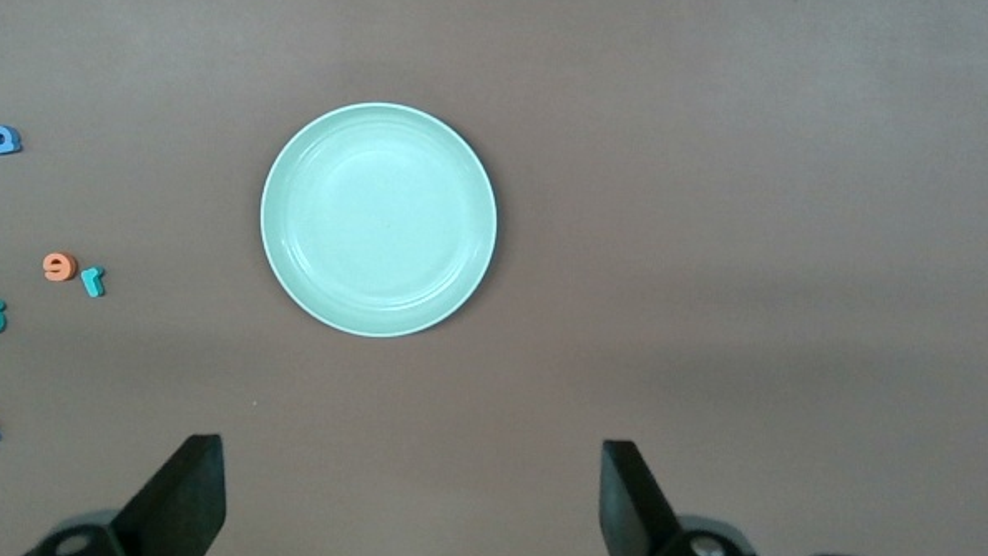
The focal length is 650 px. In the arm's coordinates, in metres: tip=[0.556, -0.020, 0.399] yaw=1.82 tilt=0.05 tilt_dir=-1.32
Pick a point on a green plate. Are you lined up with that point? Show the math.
Green plate: pixel (377, 201)
Spot straight below the gripper: (465, 236)
Gap right in the picture ≈ -0.076 m
Gap up in the picture ≈ 0.031 m
Picture right, in the arm's axes = (cos(yaw), sin(yaw)) = (cos(1.82), sin(1.82)) = (-0.247, 0.969)
Picture up, in the arm's axes = (-sin(yaw), cos(yaw)) = (-0.969, -0.247)
Move = gap right × picture right + gap up × picture up = -0.076 × (-0.247, 0.969) + 0.031 × (-0.969, -0.247) = (-0.011, -0.081) m
New position = tip + move = (0.556, -0.020) + (-0.011, -0.081) = (0.545, -0.101) m
Distance to move = √((-0.011)² + (-0.081)²) = 0.082 m
Lined up (within 0.02 m)? 0.082 ≥ 0.02, so no
